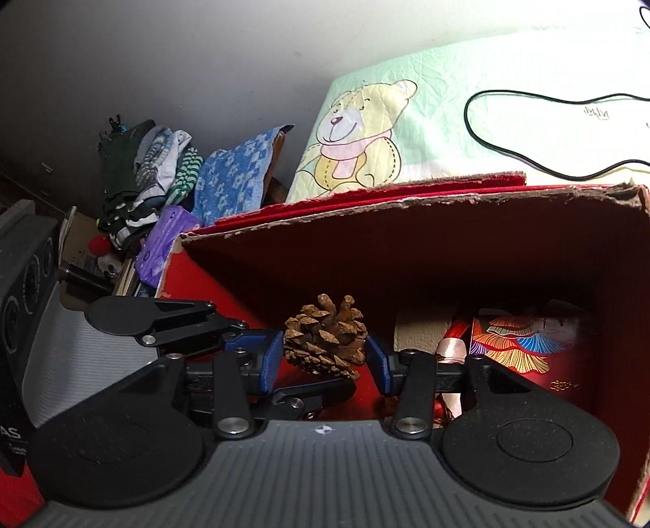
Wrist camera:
Question: What's the length of the vector from the box seen at (406, 243) to pixel (248, 258)?
A. 123 millimetres
B. 57 millimetres
Answer: A

Question: Tell me how far into the scene the patterned red packet seen at (524, 345) sits, measured from the camera.
A. 28 millimetres
B. 13 millimetres
C. 137 millimetres
D. 62 millimetres
Answer: C

Question: Along the optical axis, what's the offset from the pine cone seen at (325, 337) to pixel (199, 26)?
A. 249 millimetres
B. 124 millimetres
C. 176 millimetres
D. 354 millimetres
Answer: A

